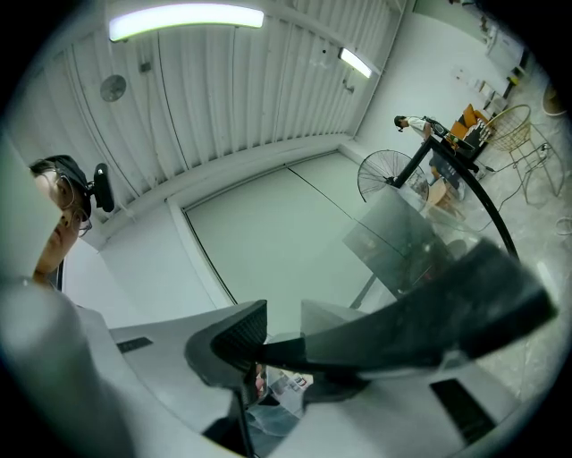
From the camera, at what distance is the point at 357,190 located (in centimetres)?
218.8

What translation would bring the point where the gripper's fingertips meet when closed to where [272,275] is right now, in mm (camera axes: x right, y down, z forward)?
(-123, 369, 1082)

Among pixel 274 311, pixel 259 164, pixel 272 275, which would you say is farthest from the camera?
pixel 259 164

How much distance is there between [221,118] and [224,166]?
23.67 inches

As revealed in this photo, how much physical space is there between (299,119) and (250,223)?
2082 millimetres

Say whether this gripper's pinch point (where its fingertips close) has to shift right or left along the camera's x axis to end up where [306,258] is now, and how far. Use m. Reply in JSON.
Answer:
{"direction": "right", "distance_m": 0.206}

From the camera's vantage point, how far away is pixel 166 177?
1.242 m

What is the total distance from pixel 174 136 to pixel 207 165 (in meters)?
0.549

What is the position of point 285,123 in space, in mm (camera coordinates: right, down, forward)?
(-14, -1772, 1921)

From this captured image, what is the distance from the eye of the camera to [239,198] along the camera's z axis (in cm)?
166.7

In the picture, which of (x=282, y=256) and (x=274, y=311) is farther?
(x=282, y=256)

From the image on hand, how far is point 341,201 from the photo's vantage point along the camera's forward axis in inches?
76.14

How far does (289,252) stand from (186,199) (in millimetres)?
1386

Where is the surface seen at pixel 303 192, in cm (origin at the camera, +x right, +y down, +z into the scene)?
(24.6, -53.2, 189.6)

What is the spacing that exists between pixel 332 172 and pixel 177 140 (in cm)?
246.9

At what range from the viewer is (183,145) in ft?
3.801

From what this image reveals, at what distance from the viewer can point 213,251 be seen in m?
1.234

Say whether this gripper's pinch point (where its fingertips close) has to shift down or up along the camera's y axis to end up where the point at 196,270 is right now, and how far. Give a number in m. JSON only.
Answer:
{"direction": "down", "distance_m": 0.269}

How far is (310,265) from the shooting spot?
1.300 m

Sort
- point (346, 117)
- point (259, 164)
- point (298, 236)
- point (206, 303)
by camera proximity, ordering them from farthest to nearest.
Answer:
point (346, 117) > point (259, 164) > point (298, 236) > point (206, 303)

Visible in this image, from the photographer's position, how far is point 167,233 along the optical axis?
1.040 m

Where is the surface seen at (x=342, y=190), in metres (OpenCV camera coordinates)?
(0.933, -0.641, 2.094)

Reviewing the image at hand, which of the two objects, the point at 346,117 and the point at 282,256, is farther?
the point at 346,117

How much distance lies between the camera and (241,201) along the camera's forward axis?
5.375 ft

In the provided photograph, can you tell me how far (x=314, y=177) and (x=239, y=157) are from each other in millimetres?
1219

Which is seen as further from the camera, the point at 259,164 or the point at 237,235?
the point at 259,164

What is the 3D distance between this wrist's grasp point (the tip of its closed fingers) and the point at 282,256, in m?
1.223
